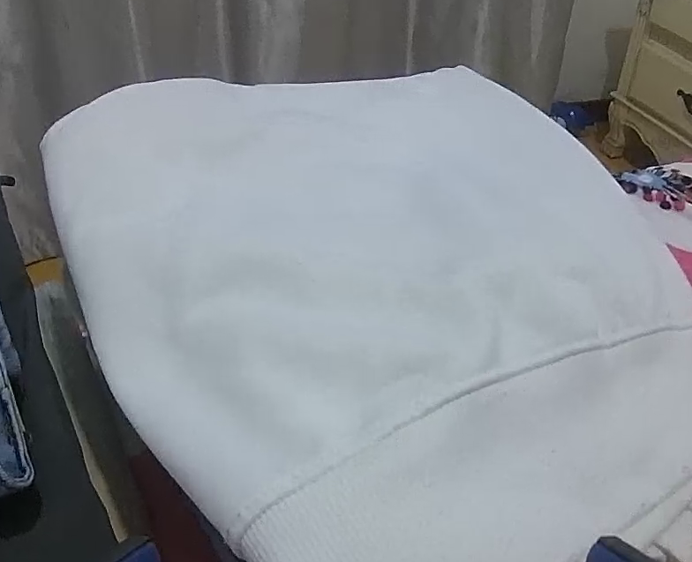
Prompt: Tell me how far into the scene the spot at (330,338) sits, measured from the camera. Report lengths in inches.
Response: 8.1 inches

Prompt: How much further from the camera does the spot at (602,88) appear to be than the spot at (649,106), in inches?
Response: 9.1 inches

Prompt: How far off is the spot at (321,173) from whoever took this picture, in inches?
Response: 10.6 inches

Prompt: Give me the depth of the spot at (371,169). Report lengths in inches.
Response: 10.8 inches

